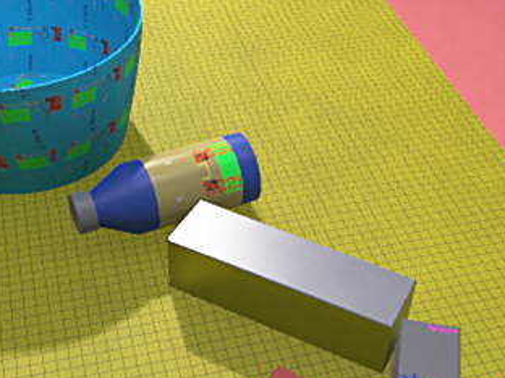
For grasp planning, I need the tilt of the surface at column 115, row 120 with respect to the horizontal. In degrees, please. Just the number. 78
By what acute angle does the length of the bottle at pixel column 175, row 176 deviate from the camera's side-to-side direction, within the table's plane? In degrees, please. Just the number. 26
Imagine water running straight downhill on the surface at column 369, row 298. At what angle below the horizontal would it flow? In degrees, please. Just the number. 0
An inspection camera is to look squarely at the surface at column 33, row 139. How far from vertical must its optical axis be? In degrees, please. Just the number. 80
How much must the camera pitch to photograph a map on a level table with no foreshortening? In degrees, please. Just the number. 49
